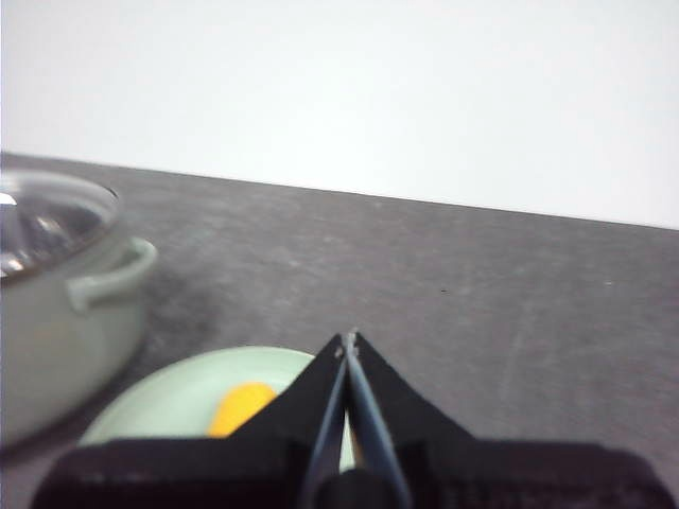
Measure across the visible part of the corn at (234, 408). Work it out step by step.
Actual span ≈ 4.9 cm
Opposite edges: (208, 431), (264, 383)
Apparent span = √((264 − 208)² + (431 − 383)²) = 74 px
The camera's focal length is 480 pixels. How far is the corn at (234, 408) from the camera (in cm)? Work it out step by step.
Depth = focal length × actual span / apparent span = 480 × 4.9 / 74 = 31.8 cm
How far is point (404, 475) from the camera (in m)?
0.069
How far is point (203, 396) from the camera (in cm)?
38.4
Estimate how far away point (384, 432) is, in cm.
8.2
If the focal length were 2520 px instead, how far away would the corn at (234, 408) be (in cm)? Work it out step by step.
Depth = focal length × actual span / apparent span = 2520 × 4.9 / 74 = 166.9 cm
